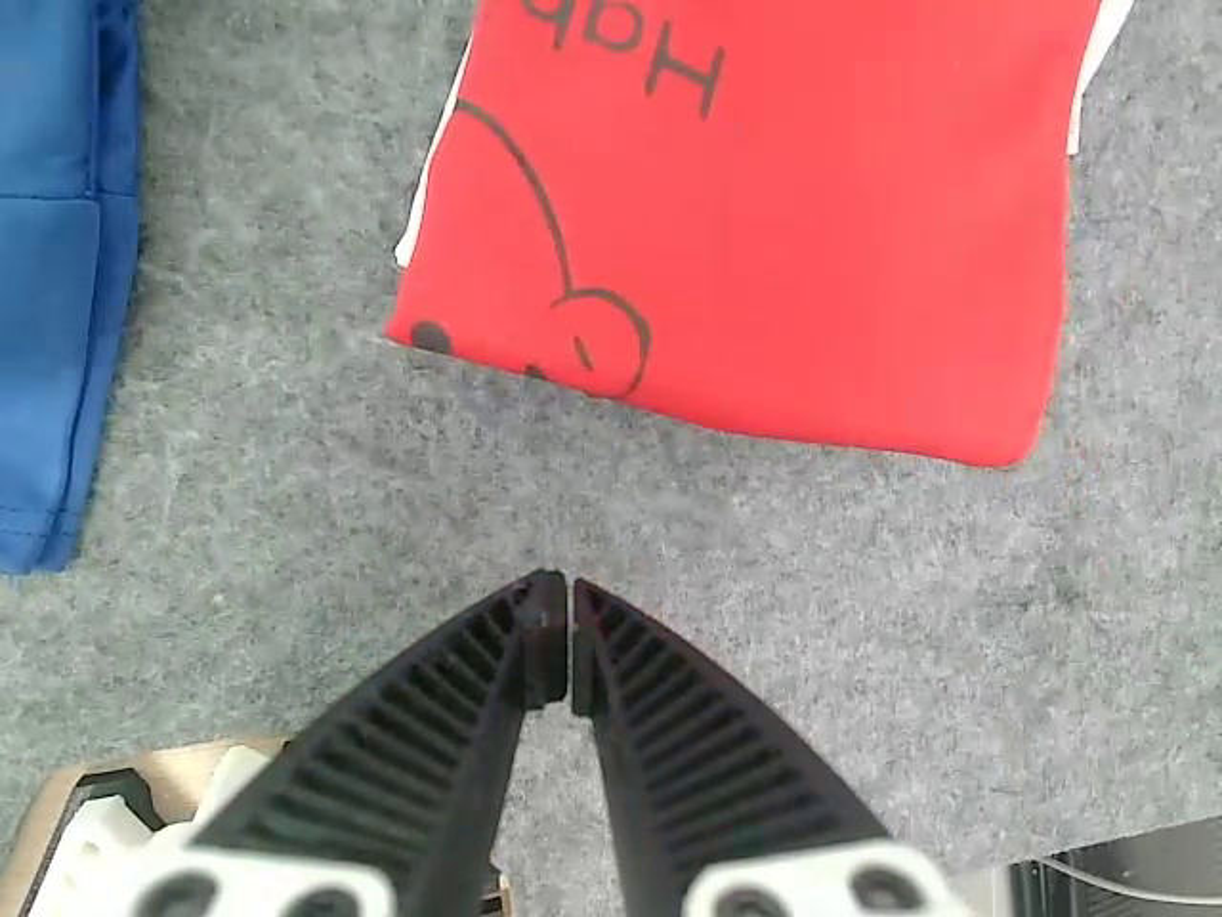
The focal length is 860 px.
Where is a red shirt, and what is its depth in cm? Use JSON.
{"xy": [764, 209], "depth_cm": 19.0}
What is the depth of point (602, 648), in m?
0.12
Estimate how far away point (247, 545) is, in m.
0.25
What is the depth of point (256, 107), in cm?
23.3
